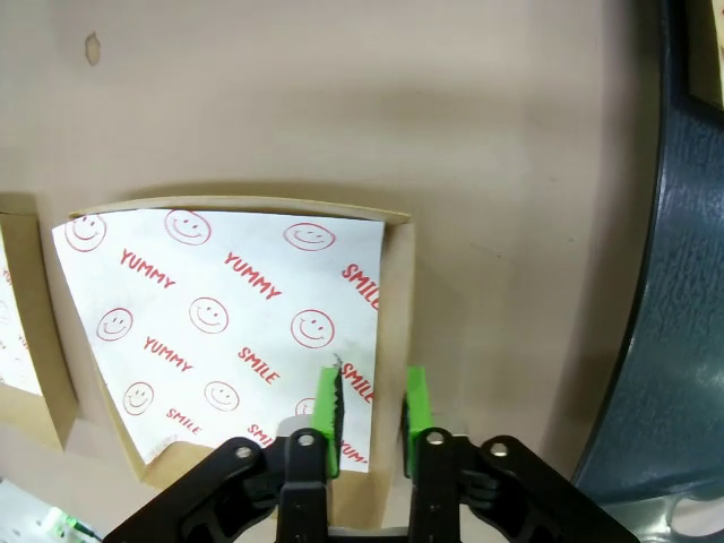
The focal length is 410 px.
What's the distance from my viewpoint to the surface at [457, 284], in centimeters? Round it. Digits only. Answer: 15
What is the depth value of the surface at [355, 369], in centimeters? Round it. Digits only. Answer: 16
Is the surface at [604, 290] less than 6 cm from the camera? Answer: No
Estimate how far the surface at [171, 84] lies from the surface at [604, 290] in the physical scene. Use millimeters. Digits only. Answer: 190
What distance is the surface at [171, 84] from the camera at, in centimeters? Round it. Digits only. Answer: 14
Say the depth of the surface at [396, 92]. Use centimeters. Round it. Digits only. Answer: 13
